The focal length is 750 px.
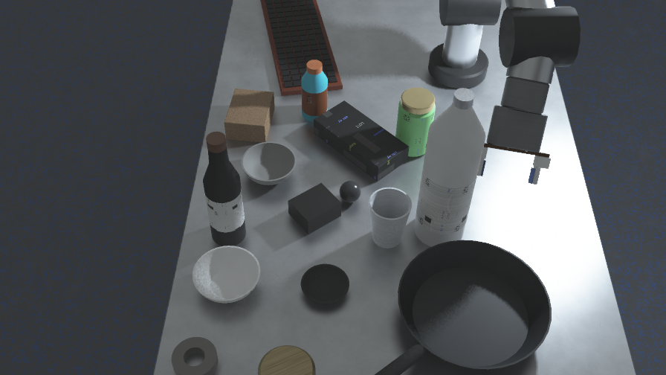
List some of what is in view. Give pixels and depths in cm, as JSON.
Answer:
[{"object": "bowl", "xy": [268, 163], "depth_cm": 142.8}, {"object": "bottle", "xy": [314, 91], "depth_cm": 145.5}, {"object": "box", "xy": [250, 115], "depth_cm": 145.6}]

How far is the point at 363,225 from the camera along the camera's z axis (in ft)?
4.379

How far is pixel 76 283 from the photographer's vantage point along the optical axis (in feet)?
7.461

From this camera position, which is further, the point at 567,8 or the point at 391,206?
the point at 391,206

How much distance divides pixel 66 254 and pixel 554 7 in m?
1.719

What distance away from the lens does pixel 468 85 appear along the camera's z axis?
1.581 meters

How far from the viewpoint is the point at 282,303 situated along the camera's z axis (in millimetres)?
1221

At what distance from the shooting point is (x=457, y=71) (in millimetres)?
1573

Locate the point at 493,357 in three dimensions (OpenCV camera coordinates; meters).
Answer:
(0.247, 0.262, 1.156)

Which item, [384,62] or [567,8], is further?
[384,62]

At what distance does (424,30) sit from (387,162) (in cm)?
47.2

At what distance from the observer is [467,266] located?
126.9cm

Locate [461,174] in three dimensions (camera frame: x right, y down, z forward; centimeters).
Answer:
(20.0, -2.0, 116.5)

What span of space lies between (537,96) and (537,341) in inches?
15.19

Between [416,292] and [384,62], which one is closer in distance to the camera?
[416,292]

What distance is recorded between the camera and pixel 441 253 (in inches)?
49.41

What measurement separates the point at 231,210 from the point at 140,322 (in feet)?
3.586

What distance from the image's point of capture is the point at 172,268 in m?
2.319
